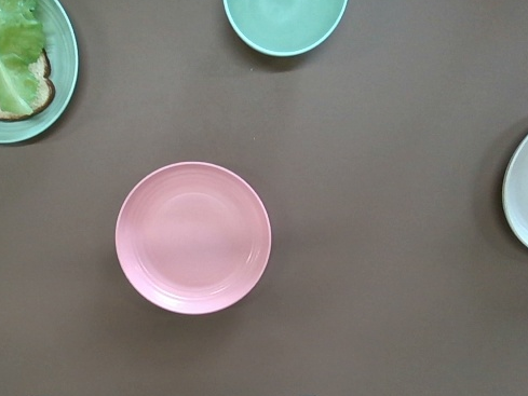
How far do you reckon the pink plate at (192, 237) is from the green bowl at (281, 19) (meters)? Roughly is fine. -> 0.28
With the gripper opened to 0.5 metres, will the pink plate fit between the fingers? -> yep
If I'm looking through this camera, how far away is the pink plate (meters)? Roughly is fine. -> 0.56
What's the distance from my viewpoint to the green bowl at (281, 19) (meters)? Roughly is fine. -> 0.49
